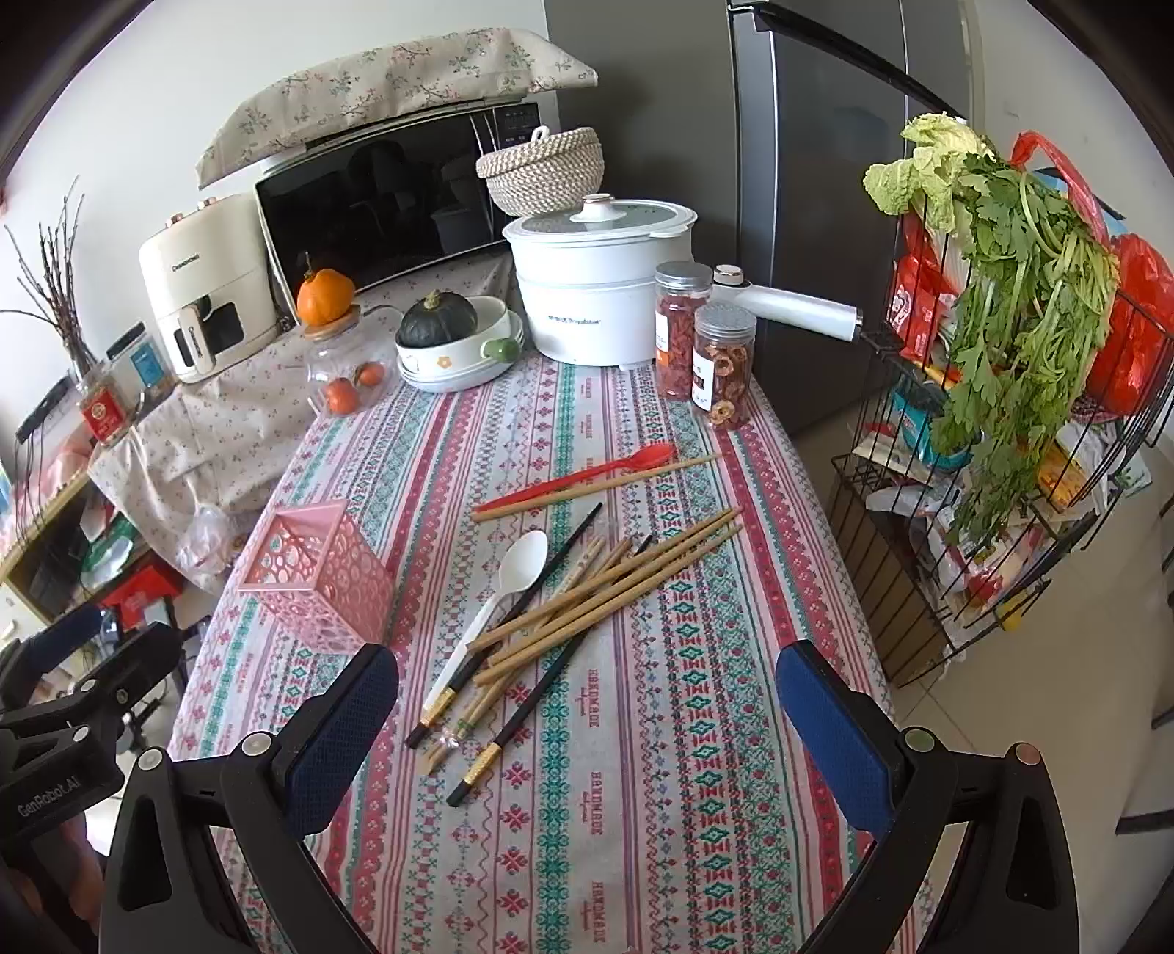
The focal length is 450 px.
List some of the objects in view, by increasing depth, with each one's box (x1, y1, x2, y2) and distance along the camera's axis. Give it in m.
black chopstick: [446, 534, 654, 807], 0.251 m
wooden chopstick: [422, 536, 630, 776], 0.277 m
black chopstick: [405, 503, 602, 749], 0.295 m
wooden chopstick: [468, 508, 740, 652], 0.297 m
wooden chopstick: [473, 525, 742, 685], 0.308 m
pink plastic basket: [238, 501, 393, 652], 0.323 m
white plastic spoon: [422, 530, 549, 713], 0.348 m
glass jar: [655, 261, 713, 400], 0.386 m
glass jar: [691, 302, 756, 429], 0.387 m
red spoon: [474, 443, 675, 511], 0.424 m
woven rope basket: [476, 127, 604, 217], 0.438 m
white electric pot: [504, 194, 697, 365], 0.439 m
orange pumpkin: [296, 268, 355, 327], 0.440 m
dark green pumpkin: [396, 290, 478, 348], 0.490 m
black microwave oven: [255, 100, 539, 312], 0.495 m
glass jar: [302, 305, 398, 416], 0.509 m

